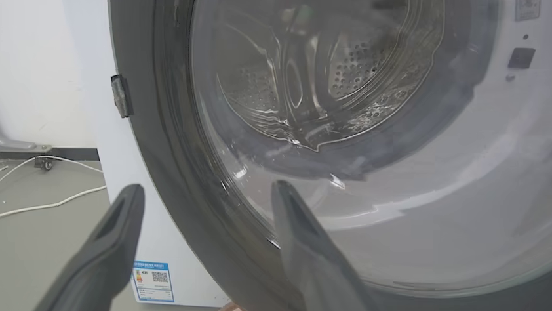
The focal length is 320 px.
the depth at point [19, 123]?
39 inches.

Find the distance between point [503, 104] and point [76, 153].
46 inches.

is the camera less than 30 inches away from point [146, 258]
Yes.

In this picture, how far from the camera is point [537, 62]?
16 inches.

